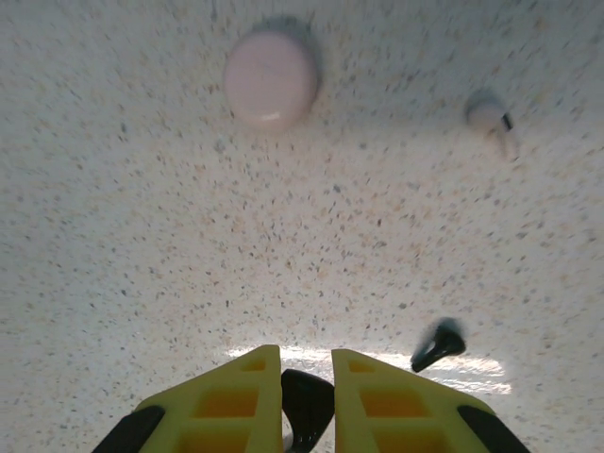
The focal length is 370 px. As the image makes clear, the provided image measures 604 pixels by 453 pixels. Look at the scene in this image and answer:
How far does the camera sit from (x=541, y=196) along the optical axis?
18.2cm

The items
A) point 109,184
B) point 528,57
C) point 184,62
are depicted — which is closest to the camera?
point 528,57

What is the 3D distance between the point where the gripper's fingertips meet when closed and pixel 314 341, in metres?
0.129

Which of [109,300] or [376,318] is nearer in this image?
[376,318]

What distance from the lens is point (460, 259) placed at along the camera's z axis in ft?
0.639

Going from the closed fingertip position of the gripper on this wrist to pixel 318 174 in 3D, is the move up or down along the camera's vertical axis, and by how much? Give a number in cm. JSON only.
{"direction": "up", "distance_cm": 6.6}

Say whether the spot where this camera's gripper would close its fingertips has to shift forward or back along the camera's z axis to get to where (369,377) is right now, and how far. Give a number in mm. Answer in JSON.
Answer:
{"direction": "back", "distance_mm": 19}

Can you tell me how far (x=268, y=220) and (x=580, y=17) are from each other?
18.0 centimetres

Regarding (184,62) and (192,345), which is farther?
(192,345)

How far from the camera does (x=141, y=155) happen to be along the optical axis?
225 mm

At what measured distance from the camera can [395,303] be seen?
0.673 ft

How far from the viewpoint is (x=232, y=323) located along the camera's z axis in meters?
0.228

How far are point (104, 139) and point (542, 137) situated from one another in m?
0.246

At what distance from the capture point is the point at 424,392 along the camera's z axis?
6.8 centimetres

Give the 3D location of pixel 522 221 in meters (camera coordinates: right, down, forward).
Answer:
(0.111, -0.005, 0.186)

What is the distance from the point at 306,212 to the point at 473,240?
90 millimetres

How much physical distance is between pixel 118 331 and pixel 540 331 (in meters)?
0.255

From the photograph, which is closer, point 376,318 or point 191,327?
point 376,318

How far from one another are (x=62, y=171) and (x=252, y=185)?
131 millimetres

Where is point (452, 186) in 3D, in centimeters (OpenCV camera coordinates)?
(7.7, -2.3, 19.0)

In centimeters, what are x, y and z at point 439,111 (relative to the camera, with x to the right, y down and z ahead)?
(6.9, -6.0, 18.7)

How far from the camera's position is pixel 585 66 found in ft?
0.560

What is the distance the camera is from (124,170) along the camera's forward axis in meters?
0.229

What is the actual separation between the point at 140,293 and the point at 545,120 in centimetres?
25.1

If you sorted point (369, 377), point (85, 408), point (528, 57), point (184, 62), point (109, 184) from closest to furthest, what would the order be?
point (369, 377), point (528, 57), point (184, 62), point (109, 184), point (85, 408)

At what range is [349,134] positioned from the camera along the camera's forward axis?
0.198 metres

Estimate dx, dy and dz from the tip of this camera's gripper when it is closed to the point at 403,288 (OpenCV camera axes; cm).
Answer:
(5.4, -0.3, 11.0)
